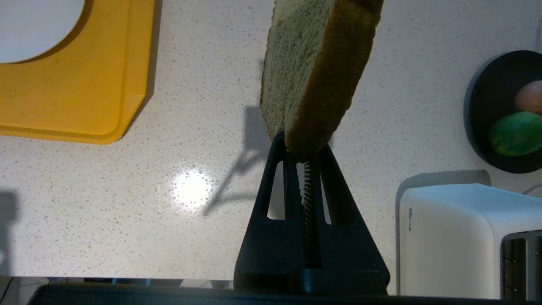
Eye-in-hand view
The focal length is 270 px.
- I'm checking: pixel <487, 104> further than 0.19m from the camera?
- yes
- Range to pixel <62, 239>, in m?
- It's 0.360m away.
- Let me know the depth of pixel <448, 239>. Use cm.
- About 32.9cm from the camera.
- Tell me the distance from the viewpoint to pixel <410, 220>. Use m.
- Roughly 0.395m from the viewpoint.
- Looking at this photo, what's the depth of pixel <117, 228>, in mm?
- Roughly 372mm from the viewpoint.
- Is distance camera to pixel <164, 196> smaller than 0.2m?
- no
